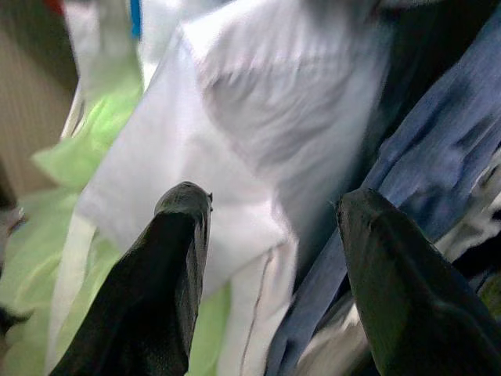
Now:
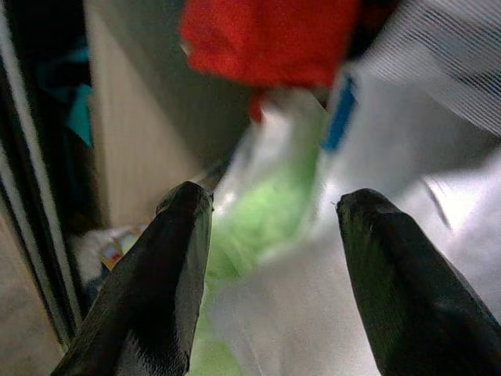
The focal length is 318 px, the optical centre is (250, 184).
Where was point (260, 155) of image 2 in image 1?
[84, 48]
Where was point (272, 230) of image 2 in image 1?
[123, 121]
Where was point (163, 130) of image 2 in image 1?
[53, 92]
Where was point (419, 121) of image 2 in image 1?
out of view
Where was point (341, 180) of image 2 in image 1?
[153, 56]
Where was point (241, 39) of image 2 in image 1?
out of view
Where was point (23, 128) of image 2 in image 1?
out of view
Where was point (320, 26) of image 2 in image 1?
out of view
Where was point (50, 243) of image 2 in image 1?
out of view
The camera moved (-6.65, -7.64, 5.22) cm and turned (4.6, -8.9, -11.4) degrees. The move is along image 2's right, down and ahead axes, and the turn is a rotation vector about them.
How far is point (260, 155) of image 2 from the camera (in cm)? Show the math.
Match in image 1: (84, 48)
Lens distortion: small
Without the rotation = (84, 48) rotated by (-4.6, 8.9, 11.4) degrees = (171, 61)
Disparity in y = 61 - 155 = -94 px
Pixels from centre = 61 - 184 = -123 px
Depth = (focal length · move down - pixels from centre · move ahead) / disparity = (318 · (-7.64) - (-123) · 5.22) / (-94) = (-2429.52 - (-642.06)) / (-94) = -1787.46 / (-94) = 19.0 cm
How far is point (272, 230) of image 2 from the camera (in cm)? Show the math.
Match in image 1: (123, 121)
Lens distortion: small
Without the rotation = (123, 121) rotated by (-4.6, 8.9, 11.4) degrees = (190, 132)
Disparity in y = 132 - 230 = -98 px
Pixels from centre = 132 - 184 = -52 px
Depth = (focal length · move down - pixels from centre · move ahead) / disparity = (318 · (-7.64) - (-52) · 5.22) / (-98) = (-2429.52 - (-271.44)) / (-98) = -2158.08 / (-98) = 22.0 cm
